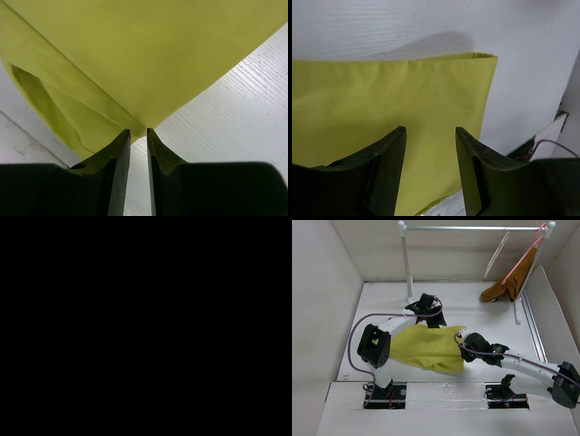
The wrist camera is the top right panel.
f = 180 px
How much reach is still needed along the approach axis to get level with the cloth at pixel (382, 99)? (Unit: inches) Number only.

1.9

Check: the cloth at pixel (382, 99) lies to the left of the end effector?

yes

